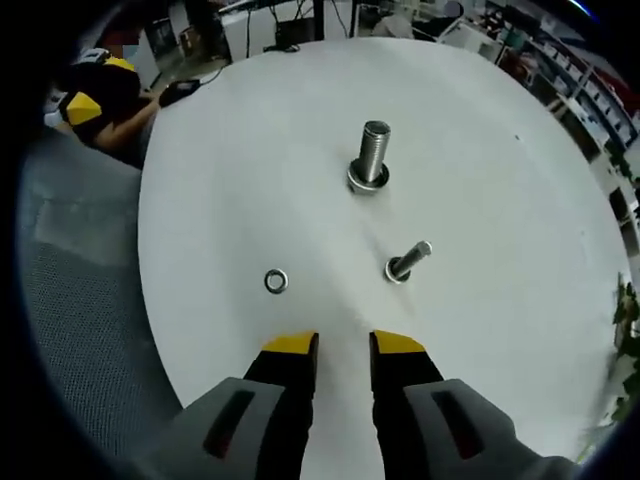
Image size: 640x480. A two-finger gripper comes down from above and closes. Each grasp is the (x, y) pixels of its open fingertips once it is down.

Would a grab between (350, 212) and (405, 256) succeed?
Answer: No

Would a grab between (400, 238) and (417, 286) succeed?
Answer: Yes

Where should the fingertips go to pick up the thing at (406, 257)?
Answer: [[390, 239], [421, 286]]

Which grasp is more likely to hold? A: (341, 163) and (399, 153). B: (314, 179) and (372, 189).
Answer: A

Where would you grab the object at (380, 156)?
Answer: [[344, 155], [396, 163]]

